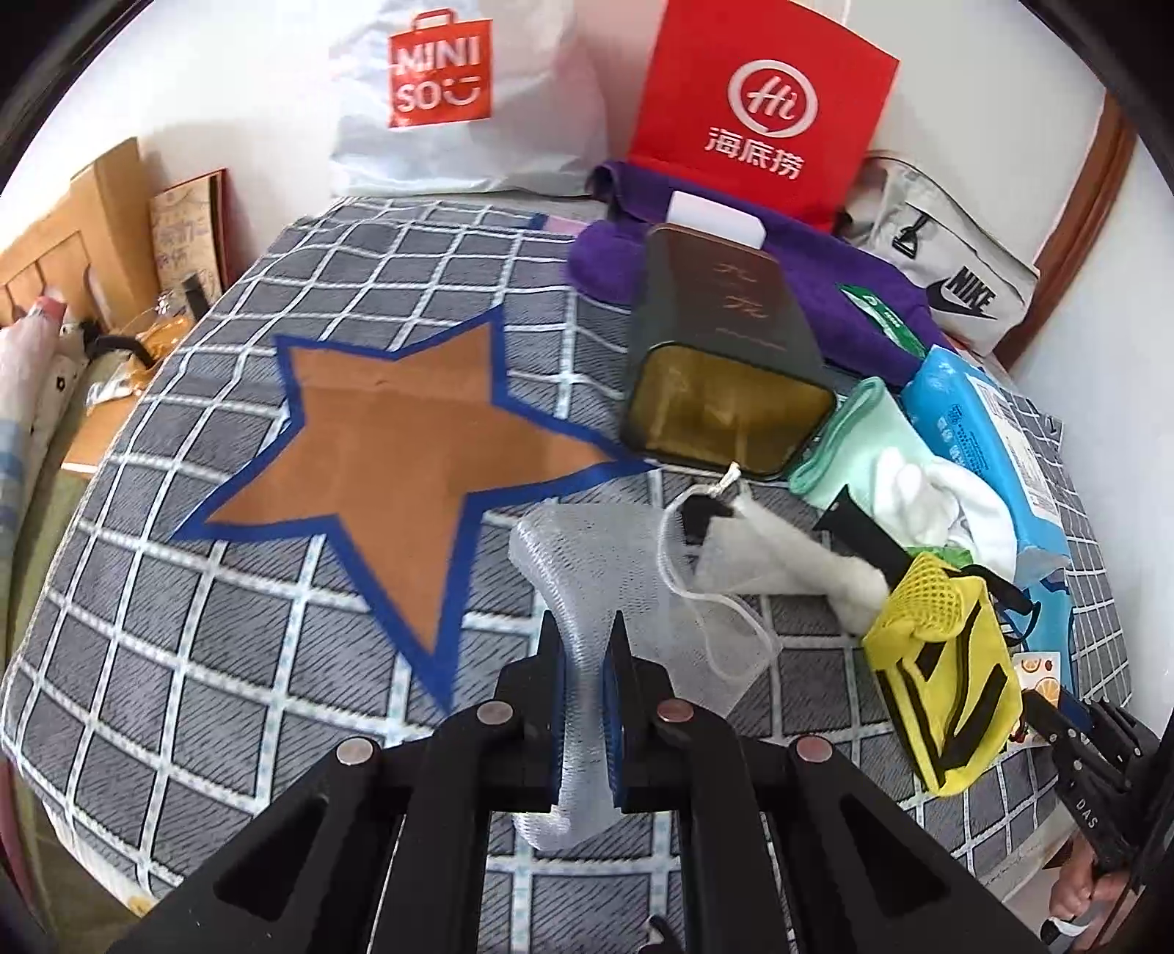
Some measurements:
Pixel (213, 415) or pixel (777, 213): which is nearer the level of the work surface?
pixel (213, 415)
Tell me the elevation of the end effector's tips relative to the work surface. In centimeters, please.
approximately 1.8 cm
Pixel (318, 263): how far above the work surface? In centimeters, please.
approximately 0.0 cm
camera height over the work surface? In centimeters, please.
approximately 14.6 cm
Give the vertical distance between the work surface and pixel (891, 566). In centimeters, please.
approximately 2.2 cm
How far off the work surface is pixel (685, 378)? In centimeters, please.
approximately 4.4 cm
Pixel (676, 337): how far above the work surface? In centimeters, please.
approximately 5.8 cm
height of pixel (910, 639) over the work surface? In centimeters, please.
approximately 3.7 cm
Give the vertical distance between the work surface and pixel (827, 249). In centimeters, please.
approximately 2.4 cm
